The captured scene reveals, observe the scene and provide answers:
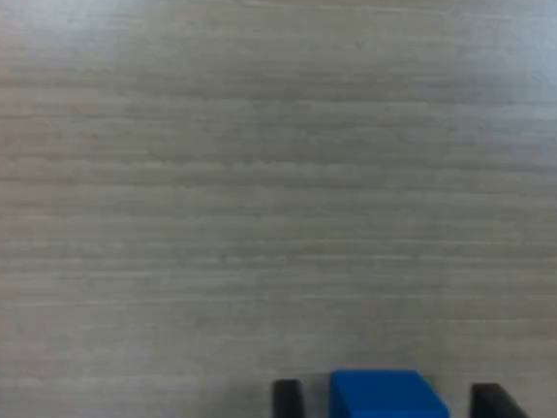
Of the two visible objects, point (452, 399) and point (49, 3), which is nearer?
point (49, 3)

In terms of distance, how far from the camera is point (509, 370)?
0.572 ft

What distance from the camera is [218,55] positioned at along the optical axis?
0.155 meters

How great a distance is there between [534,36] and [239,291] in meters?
0.105

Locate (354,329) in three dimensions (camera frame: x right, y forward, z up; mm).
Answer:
(21, 169, -34)

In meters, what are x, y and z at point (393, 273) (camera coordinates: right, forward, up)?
(0.032, 0.167, -0.018)

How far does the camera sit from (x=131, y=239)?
0.160m

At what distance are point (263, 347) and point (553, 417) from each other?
0.088 meters

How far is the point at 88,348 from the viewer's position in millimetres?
164

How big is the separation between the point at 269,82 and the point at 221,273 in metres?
0.053

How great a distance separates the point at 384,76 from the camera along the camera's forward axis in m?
0.159

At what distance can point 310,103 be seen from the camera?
0.159 m

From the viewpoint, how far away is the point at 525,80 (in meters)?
0.162

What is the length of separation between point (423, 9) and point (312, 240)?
68 millimetres

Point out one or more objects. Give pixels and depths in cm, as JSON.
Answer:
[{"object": "small dark blue cube", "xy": [386, 411], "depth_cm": 14.8}]

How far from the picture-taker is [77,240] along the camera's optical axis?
15.9 centimetres
